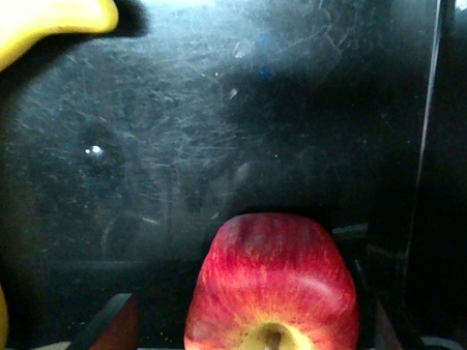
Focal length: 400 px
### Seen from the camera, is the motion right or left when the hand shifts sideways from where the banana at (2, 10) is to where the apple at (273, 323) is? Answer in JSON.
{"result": "right"}

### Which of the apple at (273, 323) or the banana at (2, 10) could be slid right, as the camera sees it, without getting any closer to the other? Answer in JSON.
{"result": "the apple"}

